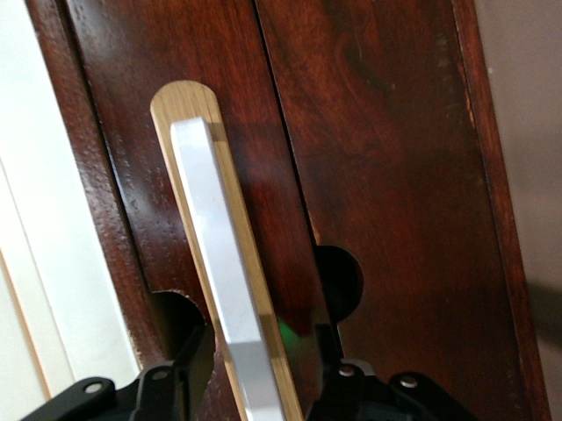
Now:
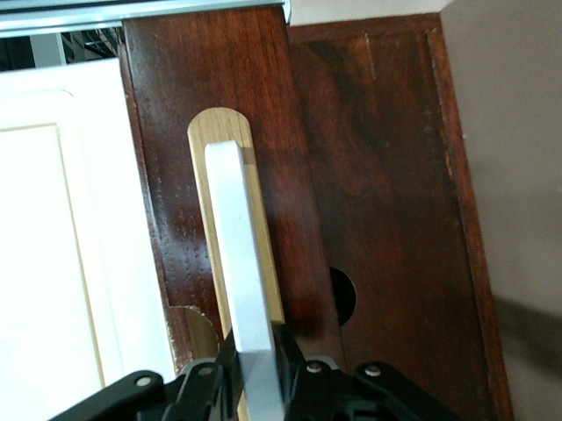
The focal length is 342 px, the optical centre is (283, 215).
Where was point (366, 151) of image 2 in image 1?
[368, 96]
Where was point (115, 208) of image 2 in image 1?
[44, 189]
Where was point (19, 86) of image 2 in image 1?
out of view
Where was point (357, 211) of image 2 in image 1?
[360, 174]
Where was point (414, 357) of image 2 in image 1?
[435, 344]
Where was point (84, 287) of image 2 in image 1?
[14, 296]
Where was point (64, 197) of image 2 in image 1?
out of view
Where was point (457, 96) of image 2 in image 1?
[478, 19]
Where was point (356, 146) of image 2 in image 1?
[354, 89]
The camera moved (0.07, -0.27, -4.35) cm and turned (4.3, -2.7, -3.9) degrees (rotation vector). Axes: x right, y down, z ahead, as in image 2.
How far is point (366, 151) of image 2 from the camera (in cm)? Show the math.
Same point in image 1: (368, 96)
Lens distortion: small
With the camera's turn undone = (368, 96) rotated by (-4.3, 2.7, 3.9) degrees = (390, 129)
Disparity in x = 390 - 366 = 24 px
Pixels from centre = 390 - 283 = 107 px
Depth = (focal length · move right - pixels from centre · move ahead) / disparity = (342 · 0.07 - 107 · (-4.35)) / 24 = (23.94 - (-465.45)) / 24 = 489.39 / 24 = 20.4 cm
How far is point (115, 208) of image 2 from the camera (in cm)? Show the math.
Same point in image 1: (44, 189)
Lens distortion: small
With the camera's turn undone = (44, 189) rotated by (-4.3, 2.7, 3.9) degrees = (70, 200)
Disparity in x = 70 - 115 = -45 px
Pixels from centre = 70 - 283 = -213 px
Depth = (focal length · move right - pixels from centre · move ahead) / disparity = (342 · 0.07 - (-213) · (-4.35)) / (-45) = (23.94 - 926.55) / (-45) = -902.61 / (-45) = 20.1 cm
